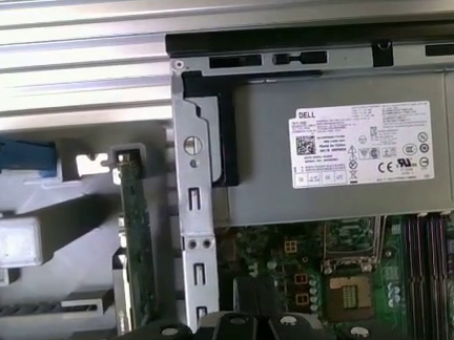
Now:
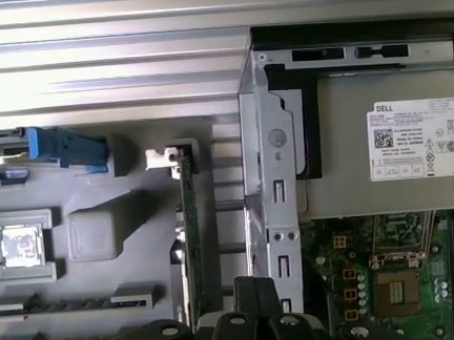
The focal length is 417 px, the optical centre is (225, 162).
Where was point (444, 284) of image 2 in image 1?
[396, 289]
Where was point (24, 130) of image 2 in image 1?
out of view
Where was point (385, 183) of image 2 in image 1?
[308, 190]
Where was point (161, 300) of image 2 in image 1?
[112, 304]
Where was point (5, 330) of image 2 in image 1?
out of view
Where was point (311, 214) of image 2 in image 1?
[232, 221]
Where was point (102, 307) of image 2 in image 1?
[53, 312]
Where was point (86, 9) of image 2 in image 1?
[40, 14]
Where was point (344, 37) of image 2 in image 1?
[261, 44]
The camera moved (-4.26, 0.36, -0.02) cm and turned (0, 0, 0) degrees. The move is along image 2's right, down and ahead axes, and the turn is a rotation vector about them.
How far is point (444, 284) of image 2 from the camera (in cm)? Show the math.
Match in image 1: (396, 289)
Lens distortion: small
Corrected for the turn = (396, 289) rotated by (0, 0, 0) degrees = (396, 289)
Parallax in x = 396 - 444 = -48 px
Pixels from centre = 396 - 225 = 171 px
Depth = (focal length · move right - pixels from centre · move ahead) / parallax = (417 · (-4.26) - 171 · (-0.02)) / (-48) = (-1776.42 - (-3.42)) / (-48) = -1773 / (-48) = 36.9 cm
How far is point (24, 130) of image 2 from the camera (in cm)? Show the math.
Match in image 1: out of view, so can't triangulate
Depth ≈ 22.5 cm
